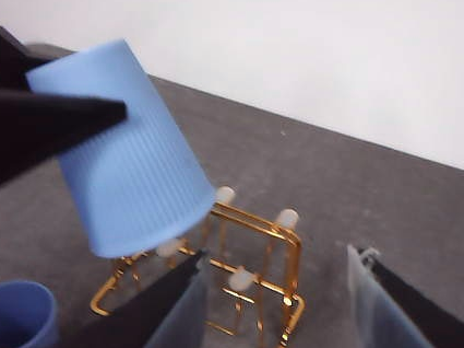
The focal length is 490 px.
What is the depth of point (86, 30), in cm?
100.4
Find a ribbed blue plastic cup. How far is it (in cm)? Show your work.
Location: (141, 189)
Edges: (89, 50), (161, 242)
Apparent span = sqrt((161 - 89)^2 + (242 - 50)^2) = 205 px
True span ≈ 10.0 cm
Distance from the camera = focal length * true span / apparent span = 490 * 10.0 / 205 = 23.9 cm
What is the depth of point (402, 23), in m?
0.764
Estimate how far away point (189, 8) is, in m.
0.887
